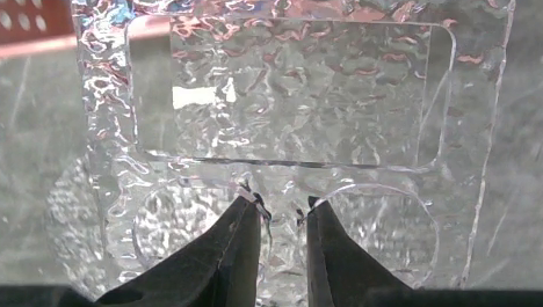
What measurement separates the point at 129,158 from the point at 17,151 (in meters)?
0.265

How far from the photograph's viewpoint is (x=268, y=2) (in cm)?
11.7

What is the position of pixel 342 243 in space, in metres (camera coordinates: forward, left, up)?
(0.101, -0.014, -0.018)

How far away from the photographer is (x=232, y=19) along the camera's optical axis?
120 millimetres

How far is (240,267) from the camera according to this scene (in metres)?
0.097

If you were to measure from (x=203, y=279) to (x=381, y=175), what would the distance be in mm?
65

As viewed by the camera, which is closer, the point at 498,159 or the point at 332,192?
the point at 332,192

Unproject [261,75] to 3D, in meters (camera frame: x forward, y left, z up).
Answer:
(0.125, 0.002, 0.019)

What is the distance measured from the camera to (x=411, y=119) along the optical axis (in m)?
0.125

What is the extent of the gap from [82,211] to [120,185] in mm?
242

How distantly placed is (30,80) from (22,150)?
0.163ft

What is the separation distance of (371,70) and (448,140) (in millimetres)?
27

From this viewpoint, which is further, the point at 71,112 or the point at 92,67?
the point at 71,112

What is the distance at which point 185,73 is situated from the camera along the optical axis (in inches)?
5.00

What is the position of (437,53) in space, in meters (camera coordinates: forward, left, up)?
(0.118, -0.040, 0.024)

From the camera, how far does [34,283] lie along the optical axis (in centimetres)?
38.0

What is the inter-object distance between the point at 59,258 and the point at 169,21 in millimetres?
302

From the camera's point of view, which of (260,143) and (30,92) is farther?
(30,92)

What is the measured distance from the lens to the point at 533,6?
0.983 feet

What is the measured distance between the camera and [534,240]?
0.324 metres

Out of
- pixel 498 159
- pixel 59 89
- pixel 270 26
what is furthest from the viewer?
pixel 59 89

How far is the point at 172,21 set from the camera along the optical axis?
0.122 metres

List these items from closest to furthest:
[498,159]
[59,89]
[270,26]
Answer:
[270,26]
[498,159]
[59,89]
